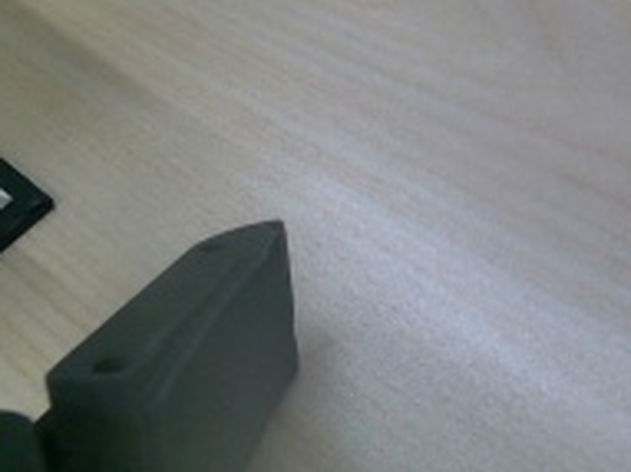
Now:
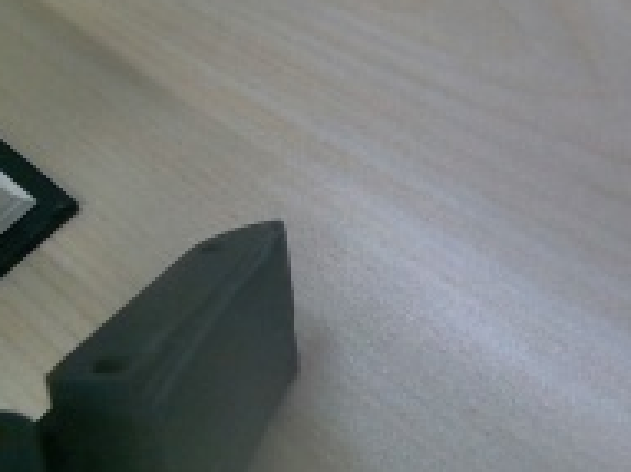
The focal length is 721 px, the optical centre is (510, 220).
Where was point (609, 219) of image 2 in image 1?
[581, 209]
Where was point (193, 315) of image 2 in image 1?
on the gripper
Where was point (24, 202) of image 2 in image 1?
out of view
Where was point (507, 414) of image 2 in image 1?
[479, 401]
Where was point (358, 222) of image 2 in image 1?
[332, 215]
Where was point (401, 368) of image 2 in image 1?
[374, 357]
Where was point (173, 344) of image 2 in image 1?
on the gripper
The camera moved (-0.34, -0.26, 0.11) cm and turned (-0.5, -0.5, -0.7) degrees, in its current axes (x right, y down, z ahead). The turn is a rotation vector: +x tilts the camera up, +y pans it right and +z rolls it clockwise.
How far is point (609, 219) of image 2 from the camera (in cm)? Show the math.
Same point in image 1: (581, 209)
Lens distortion: small
Corrected for the turn = (581, 209) rotated by (0.5, 0.5, 0.7) degrees = (588, 204)
Disparity in x = 588 - 609 = -21 px
Pixels from centre = 588 - 510 = 78 px
Depth = (focal length * move right - pixels from centre * move ahead) / disparity = (721 * (-0.34) - 78 * 0.11) / (-21) = (-245.14 - 8.58) / (-21) = -253.72 / (-21) = 12.1 cm
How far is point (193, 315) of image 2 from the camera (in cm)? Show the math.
Same point in image 1: it moves with the camera, so can't triangulate
Depth by eye ~ 6.9 cm
